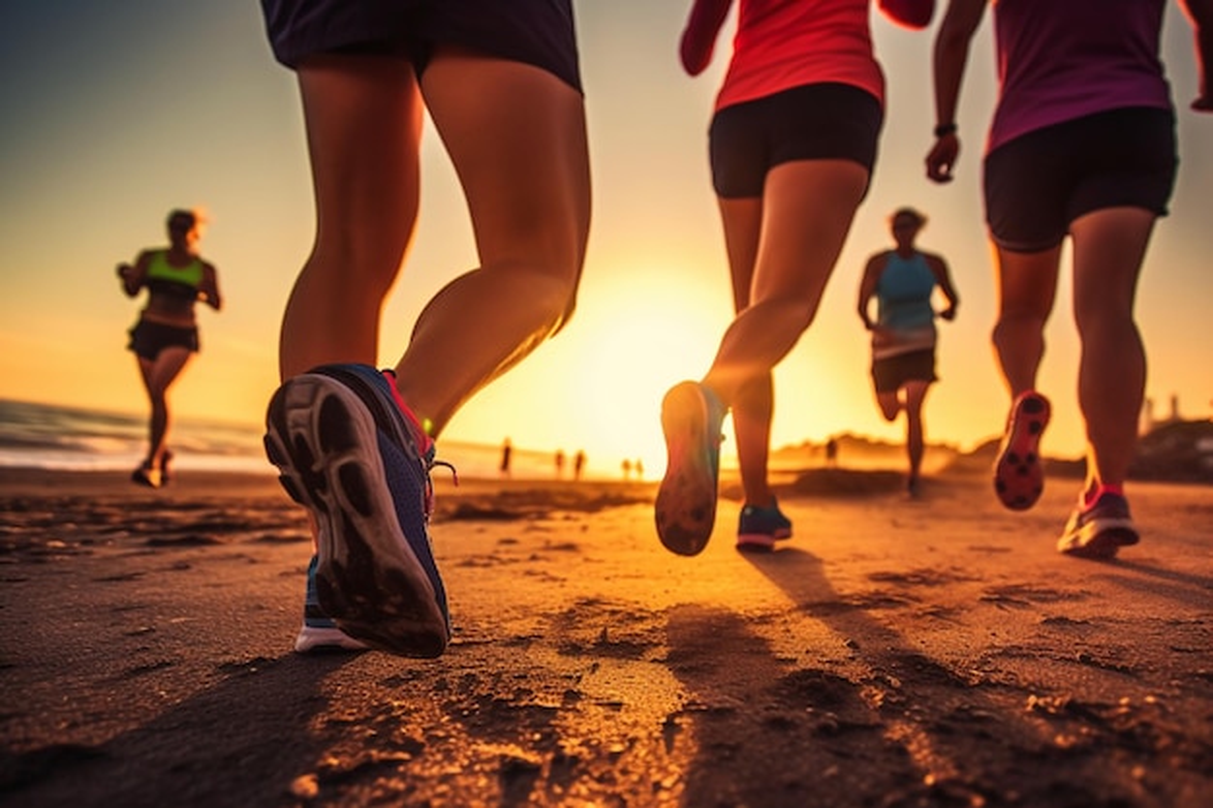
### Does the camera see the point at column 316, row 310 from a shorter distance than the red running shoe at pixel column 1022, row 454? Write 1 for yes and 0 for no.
1

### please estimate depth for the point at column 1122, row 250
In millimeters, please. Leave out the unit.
1729

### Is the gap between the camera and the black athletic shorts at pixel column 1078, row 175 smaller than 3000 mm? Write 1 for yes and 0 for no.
1

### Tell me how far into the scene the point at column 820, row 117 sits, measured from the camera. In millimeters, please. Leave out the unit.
1692

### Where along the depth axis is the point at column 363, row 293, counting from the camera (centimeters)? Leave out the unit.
122.7

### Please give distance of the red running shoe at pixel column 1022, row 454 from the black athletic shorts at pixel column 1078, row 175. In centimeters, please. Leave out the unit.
60.0

